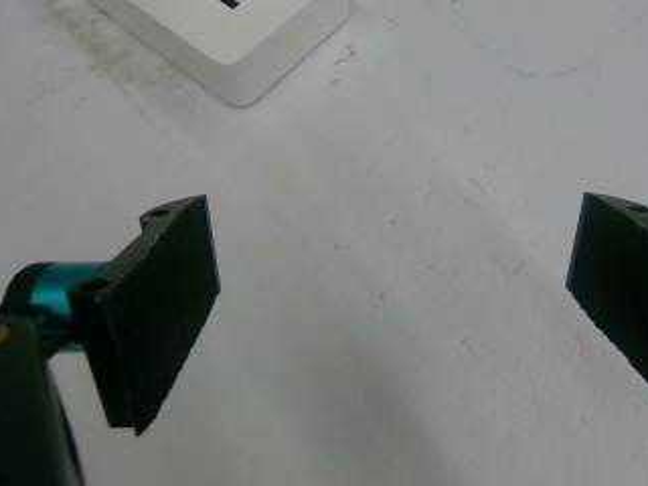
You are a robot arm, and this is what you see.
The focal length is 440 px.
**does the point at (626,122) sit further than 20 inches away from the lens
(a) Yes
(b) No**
(b)

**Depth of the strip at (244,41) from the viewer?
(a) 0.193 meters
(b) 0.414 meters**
(a)

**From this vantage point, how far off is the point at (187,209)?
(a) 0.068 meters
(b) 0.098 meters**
(b)

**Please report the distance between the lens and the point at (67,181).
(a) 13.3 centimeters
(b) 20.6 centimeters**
(b)

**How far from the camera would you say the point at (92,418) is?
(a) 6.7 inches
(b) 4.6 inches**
(a)

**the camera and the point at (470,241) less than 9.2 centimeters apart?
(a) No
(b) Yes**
(a)

